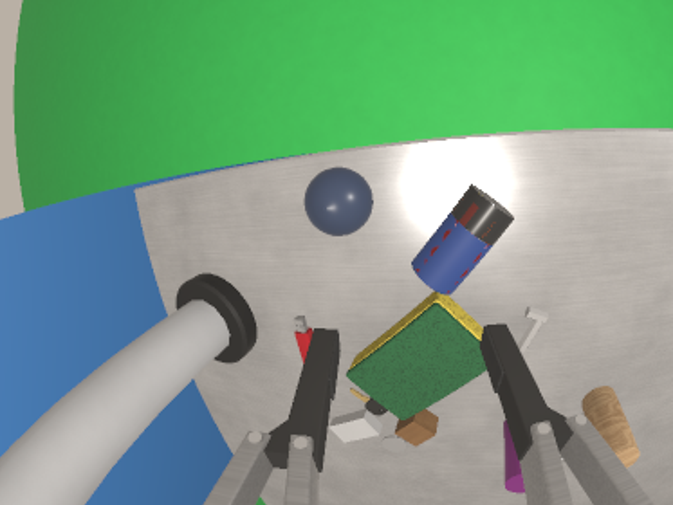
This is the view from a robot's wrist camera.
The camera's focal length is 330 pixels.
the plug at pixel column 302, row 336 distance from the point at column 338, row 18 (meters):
1.163
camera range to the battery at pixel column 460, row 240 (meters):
0.173
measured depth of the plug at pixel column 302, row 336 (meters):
0.265
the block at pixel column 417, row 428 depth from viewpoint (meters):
0.245
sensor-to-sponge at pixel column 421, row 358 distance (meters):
0.213
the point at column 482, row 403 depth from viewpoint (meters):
0.241
